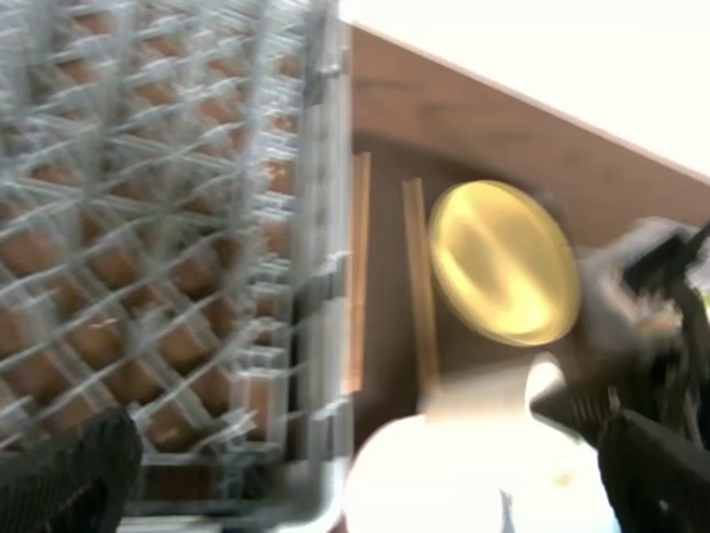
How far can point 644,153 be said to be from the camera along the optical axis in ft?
2.503

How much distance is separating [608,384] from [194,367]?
26.6 cm

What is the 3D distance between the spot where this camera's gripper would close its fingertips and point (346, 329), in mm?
202

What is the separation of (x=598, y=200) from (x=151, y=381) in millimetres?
599

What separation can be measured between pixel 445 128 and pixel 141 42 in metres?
0.332

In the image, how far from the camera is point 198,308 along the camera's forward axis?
0.350 meters

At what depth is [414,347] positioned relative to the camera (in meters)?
0.430

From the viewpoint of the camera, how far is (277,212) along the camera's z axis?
0.406m

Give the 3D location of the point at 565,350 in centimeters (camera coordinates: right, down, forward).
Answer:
(22.7, 9.0, 51.1)

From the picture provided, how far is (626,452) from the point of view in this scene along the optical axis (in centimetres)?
8.5

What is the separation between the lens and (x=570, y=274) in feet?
1.749

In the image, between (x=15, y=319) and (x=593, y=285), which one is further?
(x=593, y=285)

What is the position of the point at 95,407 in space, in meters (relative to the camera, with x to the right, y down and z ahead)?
(-0.161, 0.088, 0.299)

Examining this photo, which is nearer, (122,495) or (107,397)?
(122,495)

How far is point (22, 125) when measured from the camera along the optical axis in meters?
0.342

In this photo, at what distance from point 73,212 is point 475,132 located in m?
0.447

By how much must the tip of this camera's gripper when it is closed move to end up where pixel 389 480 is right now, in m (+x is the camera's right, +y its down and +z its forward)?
(0.026, 0.128, 0.266)

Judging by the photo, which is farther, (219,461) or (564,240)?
(564,240)

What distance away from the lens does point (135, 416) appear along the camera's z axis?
308 millimetres

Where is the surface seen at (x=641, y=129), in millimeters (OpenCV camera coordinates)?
(441, -211, 728)

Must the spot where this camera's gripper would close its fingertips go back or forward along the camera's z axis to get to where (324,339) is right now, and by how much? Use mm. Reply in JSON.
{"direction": "forward", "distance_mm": 209}

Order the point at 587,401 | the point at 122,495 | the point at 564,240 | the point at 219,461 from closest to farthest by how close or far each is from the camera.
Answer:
1. the point at 122,495
2. the point at 587,401
3. the point at 219,461
4. the point at 564,240

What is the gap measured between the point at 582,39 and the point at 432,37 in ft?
0.612

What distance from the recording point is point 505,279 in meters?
0.510

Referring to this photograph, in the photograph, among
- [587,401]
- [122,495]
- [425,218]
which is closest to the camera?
[122,495]

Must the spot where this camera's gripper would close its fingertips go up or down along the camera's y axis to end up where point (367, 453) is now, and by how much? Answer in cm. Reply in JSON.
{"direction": "down", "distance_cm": 9.4}

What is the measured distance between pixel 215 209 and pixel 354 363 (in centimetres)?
16.7
